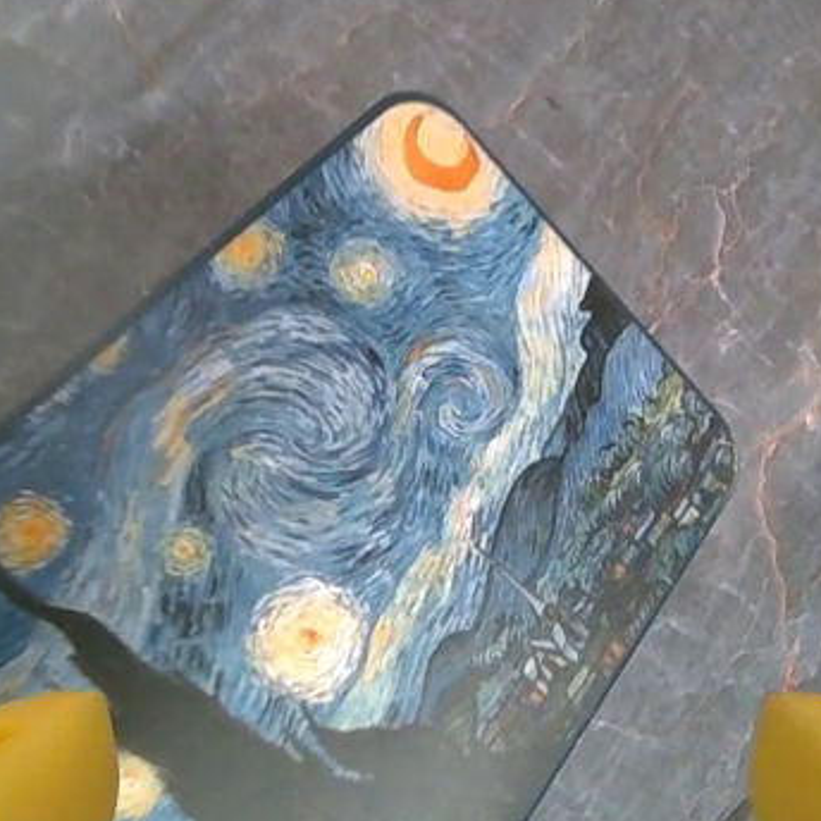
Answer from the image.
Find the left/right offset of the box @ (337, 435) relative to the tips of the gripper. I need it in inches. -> Left by 0.8 inches.
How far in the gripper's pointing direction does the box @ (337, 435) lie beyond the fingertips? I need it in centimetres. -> Around 9.8 centimetres.
